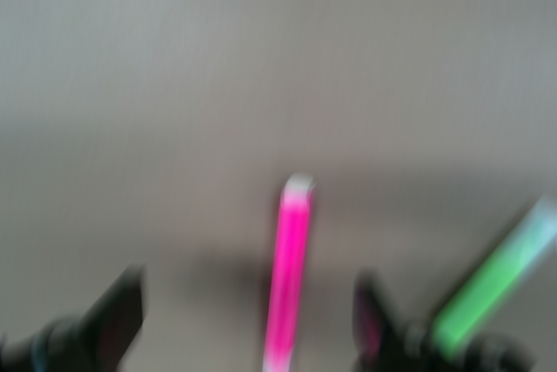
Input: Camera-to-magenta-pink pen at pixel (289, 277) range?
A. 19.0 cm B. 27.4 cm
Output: A
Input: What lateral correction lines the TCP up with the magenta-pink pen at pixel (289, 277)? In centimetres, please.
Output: right by 1.7 cm
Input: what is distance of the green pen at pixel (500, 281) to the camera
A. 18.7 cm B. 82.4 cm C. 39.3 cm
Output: A
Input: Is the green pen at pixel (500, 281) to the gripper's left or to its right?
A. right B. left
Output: A
